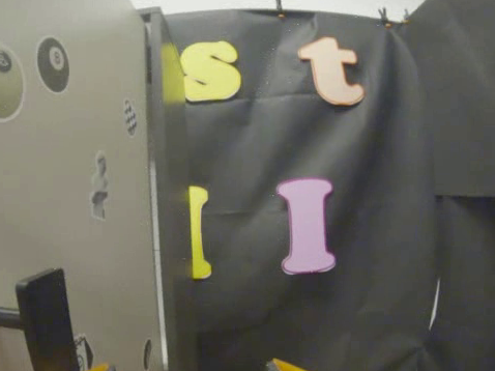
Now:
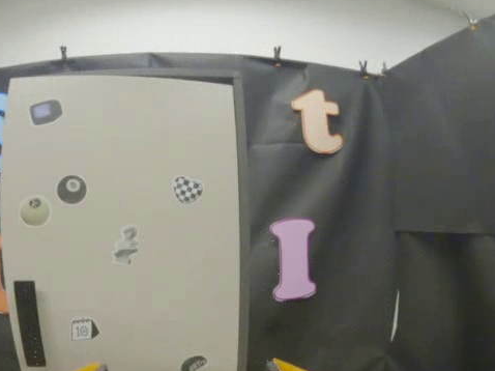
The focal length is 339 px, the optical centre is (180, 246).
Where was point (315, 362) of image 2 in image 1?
[335, 350]
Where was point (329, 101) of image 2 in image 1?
[344, 48]
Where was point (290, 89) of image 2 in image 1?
[296, 39]
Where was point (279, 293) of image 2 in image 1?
[289, 266]
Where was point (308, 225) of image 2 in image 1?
[324, 186]
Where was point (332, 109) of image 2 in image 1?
[349, 57]
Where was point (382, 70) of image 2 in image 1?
[405, 17]
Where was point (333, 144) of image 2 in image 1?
[352, 95]
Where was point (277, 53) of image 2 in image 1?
[278, 4]
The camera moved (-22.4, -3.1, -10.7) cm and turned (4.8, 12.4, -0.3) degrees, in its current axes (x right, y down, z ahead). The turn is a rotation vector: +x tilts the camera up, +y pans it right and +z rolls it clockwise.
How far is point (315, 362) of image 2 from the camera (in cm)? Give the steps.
Same point in image 1: (335, 350)
Lens distortion: too large to triangulate
Depth by eye ≈ 116.7 cm
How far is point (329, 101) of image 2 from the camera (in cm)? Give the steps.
Same point in image 1: (344, 48)
Lens distortion: too large to triangulate
Depth by eye ≈ 110.3 cm
